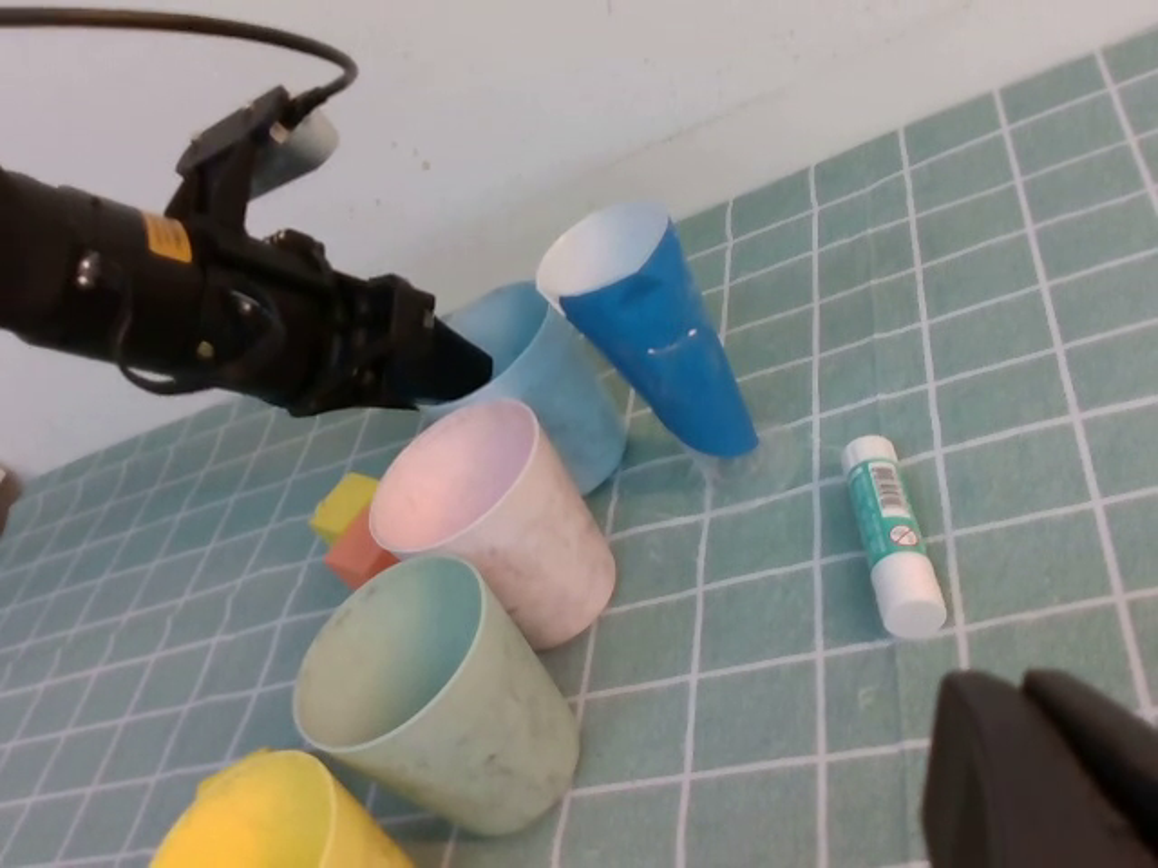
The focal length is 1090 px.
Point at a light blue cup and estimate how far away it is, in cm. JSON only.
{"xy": [545, 371], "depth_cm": 45.7}
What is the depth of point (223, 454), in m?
0.74
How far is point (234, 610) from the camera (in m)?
0.60
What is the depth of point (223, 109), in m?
0.63
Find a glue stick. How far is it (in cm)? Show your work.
Location: (911, 601)
Endpoints: (864, 546), (917, 529)
Apparent size = √((917 − 864)² + (546 − 529)²) = 56 px
Real size ≈ 1.9 cm
Distance from the camera = focal length × real size / apparent size = 1090 × 1.9 / 56 = 37.0 cm
